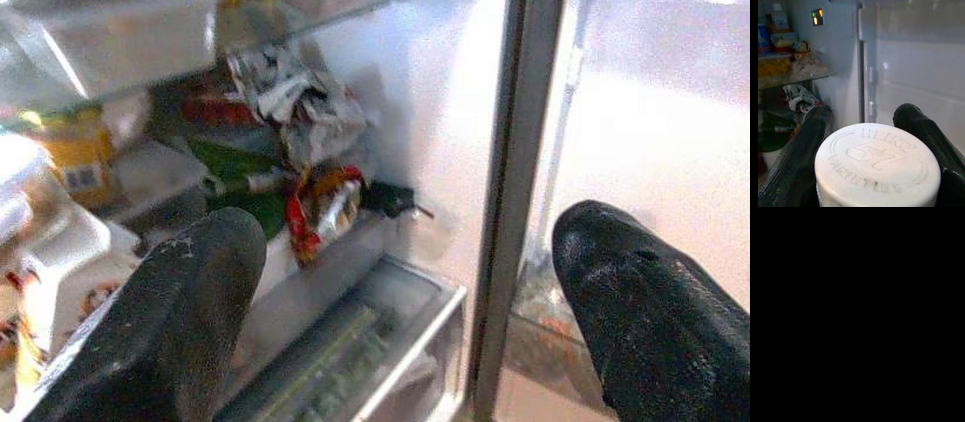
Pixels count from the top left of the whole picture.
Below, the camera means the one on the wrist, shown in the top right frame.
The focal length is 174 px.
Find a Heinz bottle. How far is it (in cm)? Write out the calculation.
Position in the image: (877, 165)
Endpoints: (815, 164), (937, 164)
Span in pixels = 937 − 815 = 122 px
True span ≈ 4.0 cm
Depth = focal length × true span / span in pixels = 174 × 4.0 / 122 = 5.7 cm
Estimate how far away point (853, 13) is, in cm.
39.9
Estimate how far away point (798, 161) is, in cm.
5.6
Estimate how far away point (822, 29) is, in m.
0.52
